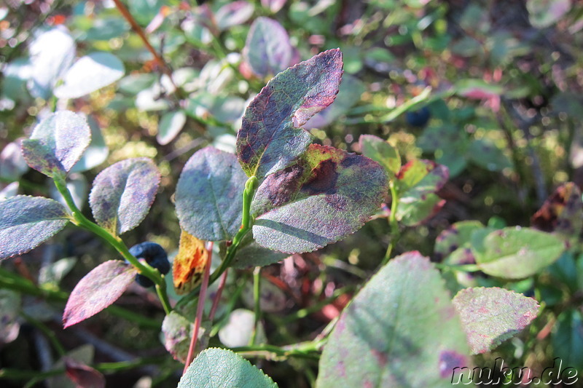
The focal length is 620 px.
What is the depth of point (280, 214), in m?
0.092
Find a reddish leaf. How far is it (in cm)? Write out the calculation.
Location: (286, 114)
Endpoints: (244, 169), (336, 49)
Apparent span = √((336 - 244)² + (169 - 49)²) = 151 px
Real span ≈ 2.1 cm
Distance = focal length × real span / apparent span = 620 × 2.1 / 151 = 8.6 cm
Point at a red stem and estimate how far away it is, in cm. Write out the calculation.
Location: (200, 308)
Endpoints: (184, 373), (211, 241)
Apparent span = √((211 - 184)² + (373 - 241)²) = 135 px
Real span ≈ 2.2 cm
Distance = focal length × real span / apparent span = 620 × 2.2 / 135 = 10.1 cm
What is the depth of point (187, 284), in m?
0.106
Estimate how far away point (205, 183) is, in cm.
10.2
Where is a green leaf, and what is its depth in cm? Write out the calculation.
Location: (396, 332)
Endpoints: (318, 387), (447, 294)
Apparent span = √((447 - 318)² + (387 - 294)²) = 159 px
Real span ≈ 1.9 cm
Distance = focal length × real span / apparent span = 620 × 1.9 / 159 = 7.4 cm
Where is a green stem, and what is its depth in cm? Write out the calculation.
Location: (114, 243)
Endpoints: (52, 177), (170, 307)
Apparent span = √((170 - 52)² + (307 - 177)²) = 176 px
Real span ≈ 2.7 cm
Distance = focal length × real span / apparent span = 620 × 2.7 / 176 = 9.5 cm
